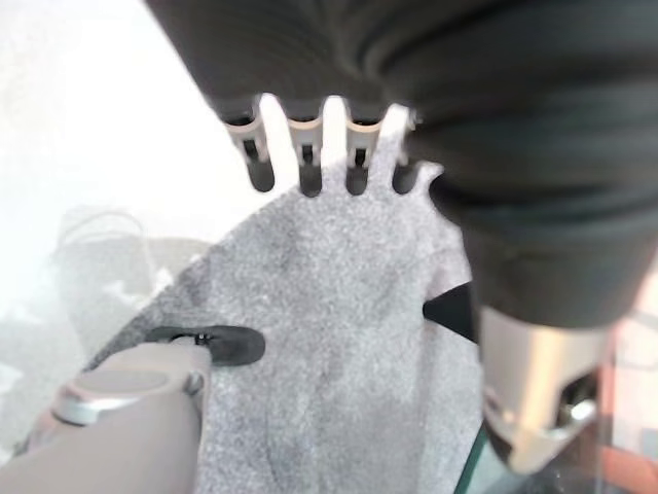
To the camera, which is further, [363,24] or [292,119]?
[292,119]

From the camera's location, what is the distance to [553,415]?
0.205ft

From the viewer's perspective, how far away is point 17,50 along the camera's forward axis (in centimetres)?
54.9

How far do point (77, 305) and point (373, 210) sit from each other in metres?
0.59

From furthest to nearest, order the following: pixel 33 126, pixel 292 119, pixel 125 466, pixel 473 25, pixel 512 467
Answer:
pixel 33 126, pixel 125 466, pixel 292 119, pixel 512 467, pixel 473 25

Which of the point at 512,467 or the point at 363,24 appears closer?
the point at 363,24

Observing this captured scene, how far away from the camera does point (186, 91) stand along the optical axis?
2.091ft

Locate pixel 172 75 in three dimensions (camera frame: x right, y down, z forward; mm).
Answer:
(-320, -372, 633)

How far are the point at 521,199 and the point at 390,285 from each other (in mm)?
717

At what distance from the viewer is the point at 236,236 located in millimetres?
633

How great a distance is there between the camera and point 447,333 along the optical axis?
825 mm

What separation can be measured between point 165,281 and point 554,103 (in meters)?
0.64

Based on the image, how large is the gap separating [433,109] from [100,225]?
25.95 inches

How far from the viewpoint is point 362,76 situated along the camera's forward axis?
6.6 cm

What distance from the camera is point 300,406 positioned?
64.1 centimetres

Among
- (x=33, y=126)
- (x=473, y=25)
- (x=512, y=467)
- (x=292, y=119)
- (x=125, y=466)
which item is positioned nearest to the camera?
(x=473, y=25)

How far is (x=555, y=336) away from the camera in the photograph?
0.05 m

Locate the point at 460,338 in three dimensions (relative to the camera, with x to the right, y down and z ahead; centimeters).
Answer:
(32.1, 18.7, 84.3)

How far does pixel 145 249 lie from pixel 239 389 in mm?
305

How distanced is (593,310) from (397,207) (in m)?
0.76

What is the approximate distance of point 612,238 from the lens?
4.4 cm

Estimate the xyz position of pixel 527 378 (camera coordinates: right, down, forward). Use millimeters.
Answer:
(35, 21, 60)

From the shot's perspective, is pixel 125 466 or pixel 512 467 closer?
pixel 512 467
